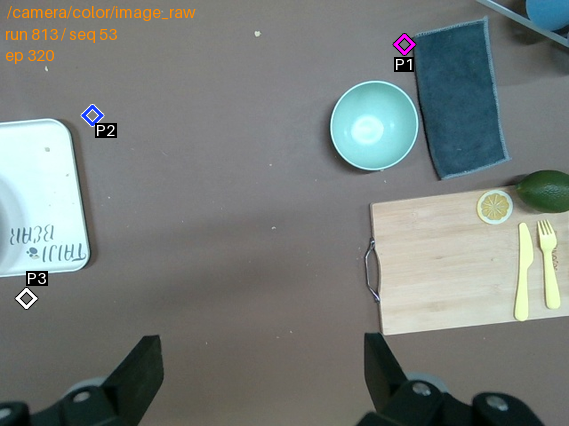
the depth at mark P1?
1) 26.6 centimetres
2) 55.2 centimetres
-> 2) 55.2 centimetres
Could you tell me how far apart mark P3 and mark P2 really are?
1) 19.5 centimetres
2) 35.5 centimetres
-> 2) 35.5 centimetres
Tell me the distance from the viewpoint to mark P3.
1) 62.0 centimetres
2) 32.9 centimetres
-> 1) 62.0 centimetres
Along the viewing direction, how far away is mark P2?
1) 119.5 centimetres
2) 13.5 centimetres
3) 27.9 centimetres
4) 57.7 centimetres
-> 4) 57.7 centimetres
